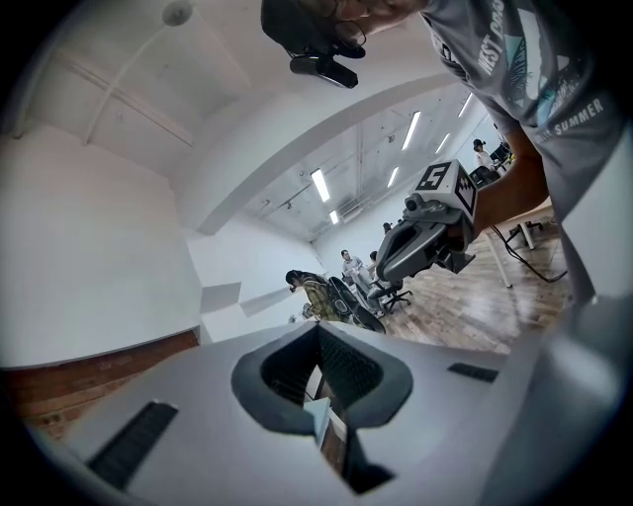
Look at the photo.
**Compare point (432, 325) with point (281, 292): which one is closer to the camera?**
point (432, 325)

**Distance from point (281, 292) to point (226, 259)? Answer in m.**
1.22 meters

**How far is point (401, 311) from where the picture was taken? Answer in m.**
2.35 meters

